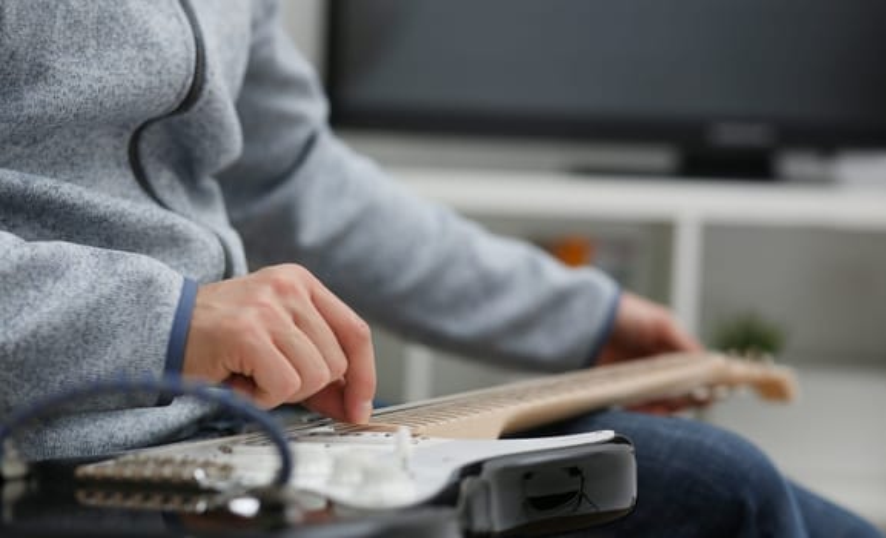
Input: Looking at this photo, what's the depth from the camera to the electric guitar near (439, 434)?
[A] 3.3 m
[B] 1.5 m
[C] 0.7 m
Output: B
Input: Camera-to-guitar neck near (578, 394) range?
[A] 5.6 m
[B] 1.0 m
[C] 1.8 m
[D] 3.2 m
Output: C
